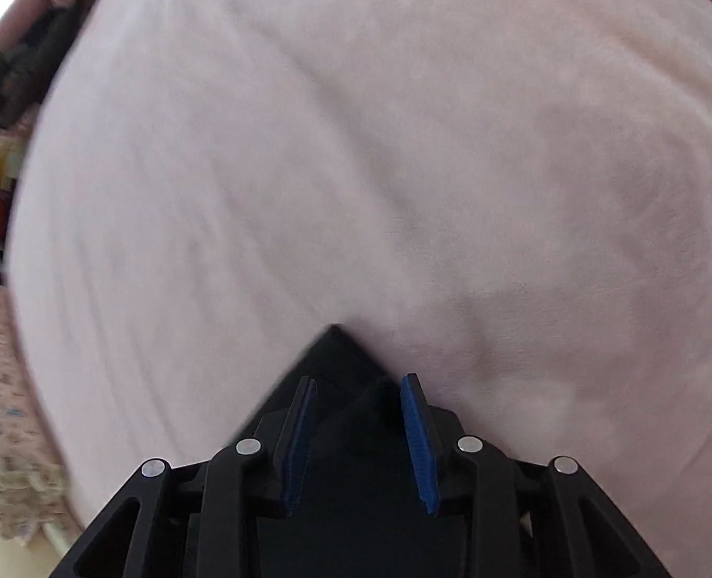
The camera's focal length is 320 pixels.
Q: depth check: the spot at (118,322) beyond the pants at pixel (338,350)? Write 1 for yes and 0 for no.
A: 1
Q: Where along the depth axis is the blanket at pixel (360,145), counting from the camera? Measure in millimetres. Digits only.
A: 161
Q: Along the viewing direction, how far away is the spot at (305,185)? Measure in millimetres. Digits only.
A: 175
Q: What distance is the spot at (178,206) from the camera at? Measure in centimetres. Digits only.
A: 21.5
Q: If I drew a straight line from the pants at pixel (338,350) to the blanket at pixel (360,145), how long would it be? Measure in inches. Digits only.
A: 4.3
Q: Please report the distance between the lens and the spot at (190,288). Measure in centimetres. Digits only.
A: 21.2
